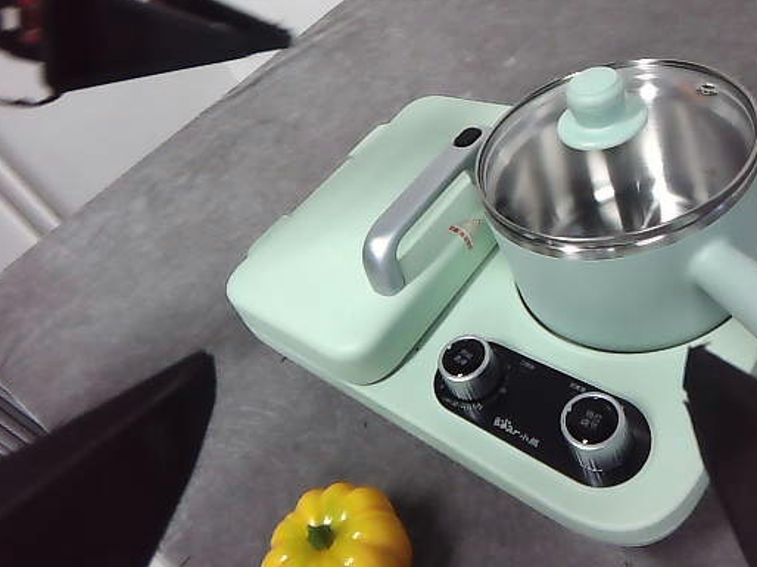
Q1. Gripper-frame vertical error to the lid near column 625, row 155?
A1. down: 0.030 metres

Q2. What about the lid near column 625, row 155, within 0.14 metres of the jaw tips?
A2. no

